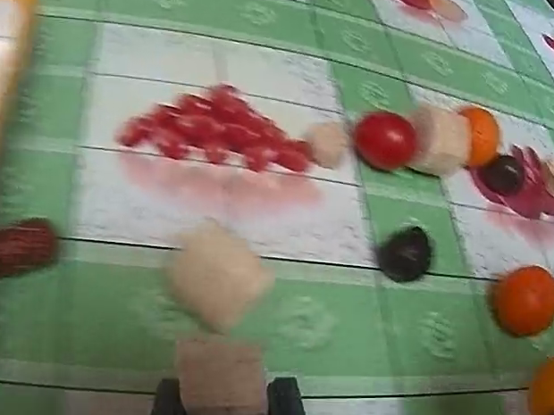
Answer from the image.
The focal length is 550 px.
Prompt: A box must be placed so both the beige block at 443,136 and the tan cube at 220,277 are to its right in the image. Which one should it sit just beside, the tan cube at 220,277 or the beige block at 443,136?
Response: the tan cube

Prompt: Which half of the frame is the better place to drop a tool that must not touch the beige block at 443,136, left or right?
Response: left

